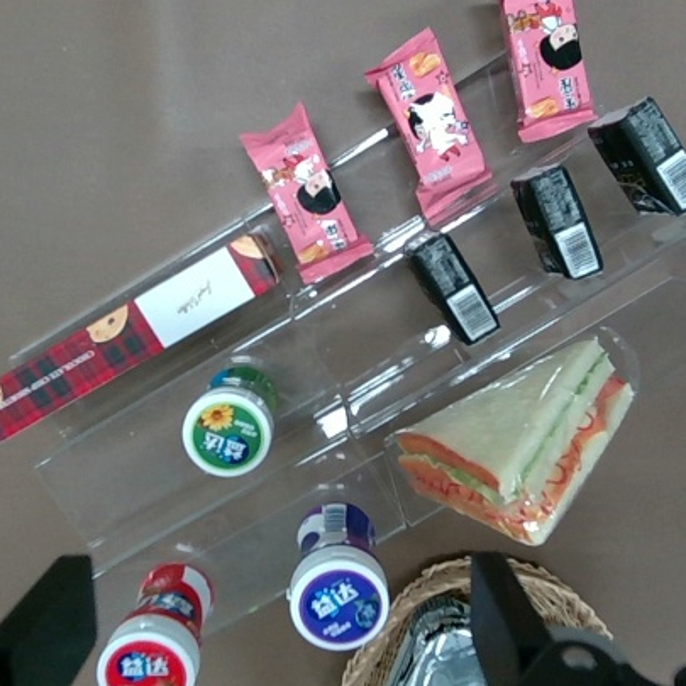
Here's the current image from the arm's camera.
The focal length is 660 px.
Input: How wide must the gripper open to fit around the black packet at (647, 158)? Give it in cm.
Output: 4.5 centimeters or so.
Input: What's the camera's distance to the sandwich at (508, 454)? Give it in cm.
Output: I'd say 33.0 centimeters.
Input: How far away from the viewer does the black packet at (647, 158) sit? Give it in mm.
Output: Somewhere near 401 millimeters.
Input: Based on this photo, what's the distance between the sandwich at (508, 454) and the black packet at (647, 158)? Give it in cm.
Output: Around 21.3 centimeters.
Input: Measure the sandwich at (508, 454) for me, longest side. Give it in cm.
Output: Roughly 13.1 centimeters.
